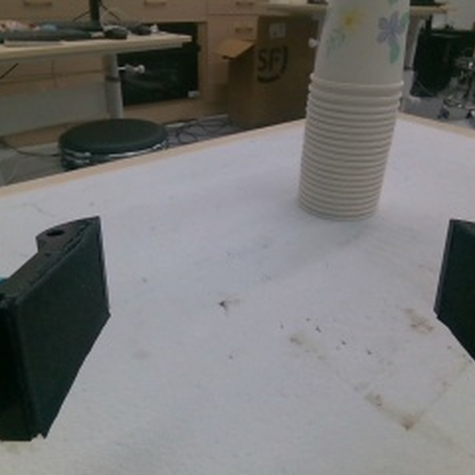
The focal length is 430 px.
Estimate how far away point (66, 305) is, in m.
0.082
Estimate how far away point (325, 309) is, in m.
0.262
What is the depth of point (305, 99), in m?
2.742
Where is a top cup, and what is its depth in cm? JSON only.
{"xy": [361, 54], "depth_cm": 30.4}
